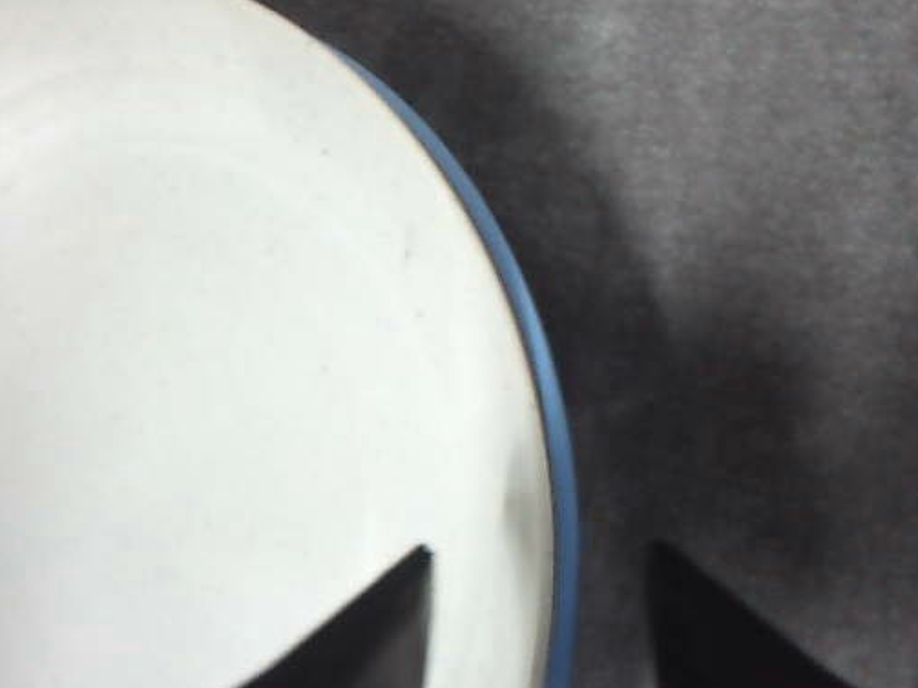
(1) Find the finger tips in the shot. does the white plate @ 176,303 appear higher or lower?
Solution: Higher
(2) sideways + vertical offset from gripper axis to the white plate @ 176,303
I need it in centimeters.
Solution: Left by 7.5 cm / up by 2.4 cm
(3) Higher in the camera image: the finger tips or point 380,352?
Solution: Point 380,352
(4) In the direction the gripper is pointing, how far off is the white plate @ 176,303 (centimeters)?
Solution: 6.0 cm
